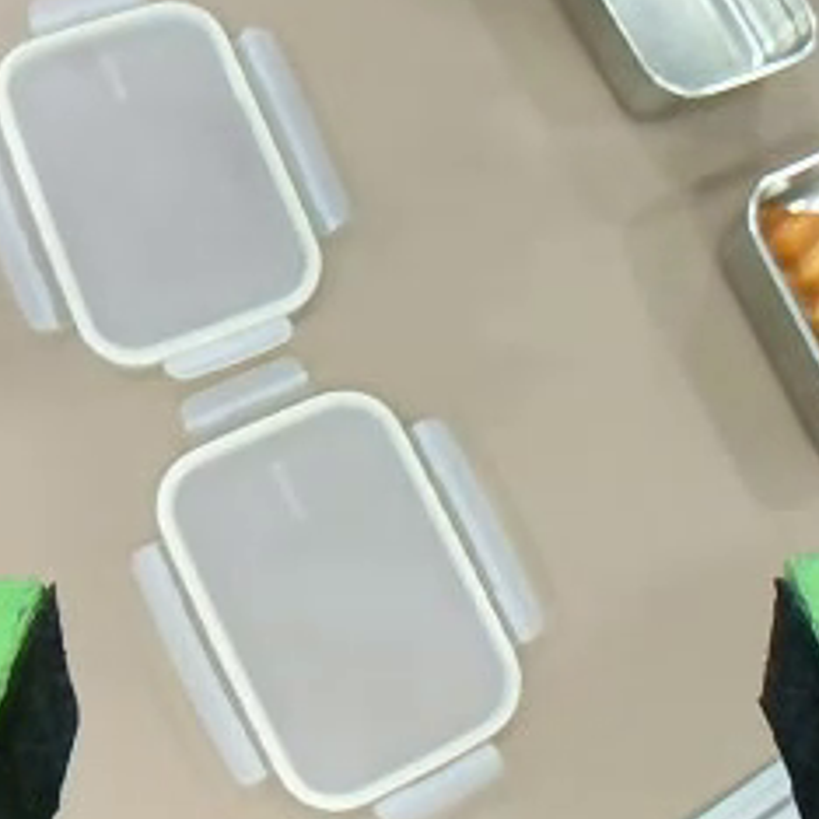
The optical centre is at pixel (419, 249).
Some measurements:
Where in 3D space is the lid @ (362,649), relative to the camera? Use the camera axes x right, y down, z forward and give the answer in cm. (-2.7, 19.2, 59.0)
